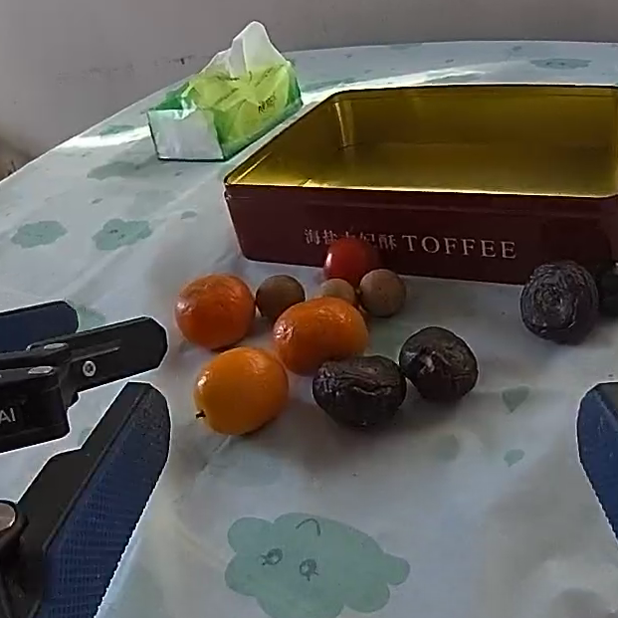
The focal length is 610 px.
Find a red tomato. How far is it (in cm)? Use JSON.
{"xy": [351, 256], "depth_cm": 32.2}
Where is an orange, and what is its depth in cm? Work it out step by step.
Location: (240, 391)
Edge pixels: (222, 353), (259, 427)
Apparent size = sqrt((259 - 222)^2 + (427 - 353)^2) = 83 px
Actual size ≈ 3.4 cm
Distance = focal length * actual size / apparent size = 610 * 3.4 / 83 = 25.0 cm
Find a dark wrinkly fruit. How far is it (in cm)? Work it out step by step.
Location: (356, 391)
Edge pixels: (314, 397), (405, 388)
Apparent size = sqrt((405 - 314)^2 + (397 - 388)^2) = 91 px
Actual size ≈ 3.7 cm
Distance = focal length * actual size / apparent size = 610 * 3.7 / 91 = 24.8 cm
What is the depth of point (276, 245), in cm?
36.8
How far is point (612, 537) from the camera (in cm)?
17.5
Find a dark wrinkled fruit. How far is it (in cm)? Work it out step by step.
Location: (439, 364)
Edge pixels: (415, 332), (463, 395)
Apparent size = sqrt((463 - 415)^2 + (395 - 332)^2) = 79 px
Actual size ≈ 3.3 cm
Distance = focal length * actual size / apparent size = 610 * 3.3 / 79 = 25.5 cm
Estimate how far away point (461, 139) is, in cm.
48.1
